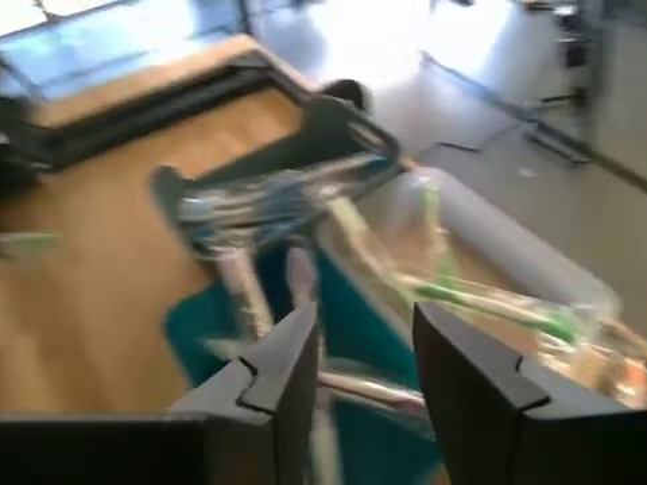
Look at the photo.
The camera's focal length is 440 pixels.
Q: Along the tool's pointing axis, how far past the tip is the teal bin at column 390, row 457?
1: 20.2cm
2: 10.5cm
A: 2
Q: What's the image-vertical offset of the teal bin at column 390, row 457 from the gripper's line in the wrist camera?
1: 15.9cm up
2: 15.9cm down
A: 2
Q: For alignment with the teal bin at column 390, row 457, is a rightward move of the end effector required?
1: Yes
2: No
A: 1
